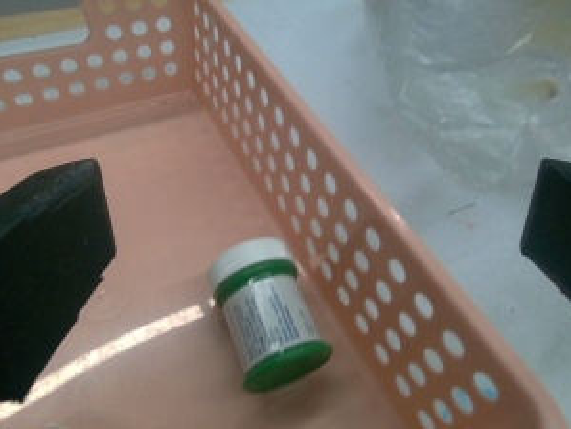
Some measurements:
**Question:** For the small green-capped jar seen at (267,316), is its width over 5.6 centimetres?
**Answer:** no

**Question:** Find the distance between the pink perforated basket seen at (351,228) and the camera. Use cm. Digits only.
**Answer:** 16.9

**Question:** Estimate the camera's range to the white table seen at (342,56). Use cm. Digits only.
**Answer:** 34.9

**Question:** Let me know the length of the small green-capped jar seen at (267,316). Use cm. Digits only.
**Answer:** 6.2

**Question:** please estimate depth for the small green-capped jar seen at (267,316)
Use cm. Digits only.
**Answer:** 16.6

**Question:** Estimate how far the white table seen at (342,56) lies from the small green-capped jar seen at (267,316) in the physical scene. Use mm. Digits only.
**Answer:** 253

